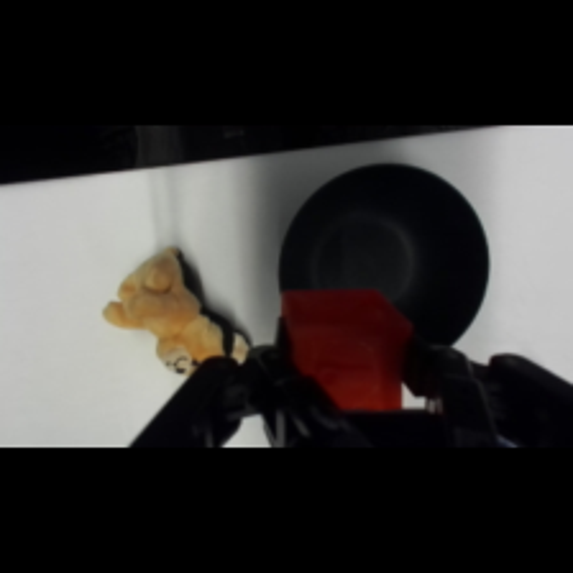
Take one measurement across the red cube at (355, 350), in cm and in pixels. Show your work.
Actual size ≈ 5.0 cm
Endpoints: (292, 350), (405, 350)
Size in the image = 405 − 292 = 113 px
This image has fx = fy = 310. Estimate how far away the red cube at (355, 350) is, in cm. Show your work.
Depth = focal length × actual size ÷ size in the image = 310 × 5.0 ÷ 113 = 13.7 cm
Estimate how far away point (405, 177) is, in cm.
25.3
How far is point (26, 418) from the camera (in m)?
0.351
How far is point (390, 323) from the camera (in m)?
0.138
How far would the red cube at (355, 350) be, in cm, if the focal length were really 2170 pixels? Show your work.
Depth = focal length × actual size ÷ size in the image = 2170 × 5.0 ÷ 113 = 96.0 cm
